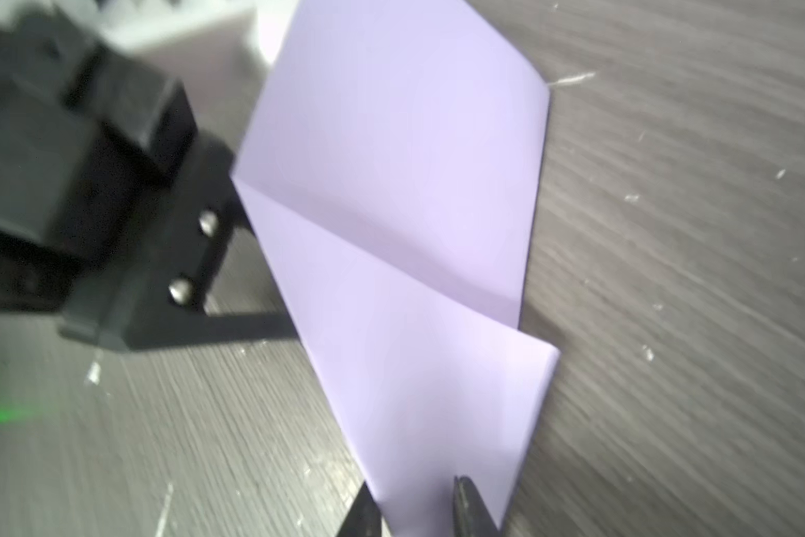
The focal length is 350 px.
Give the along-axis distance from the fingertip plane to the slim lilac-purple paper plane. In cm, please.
5.2 cm

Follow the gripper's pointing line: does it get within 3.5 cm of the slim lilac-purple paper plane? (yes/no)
no

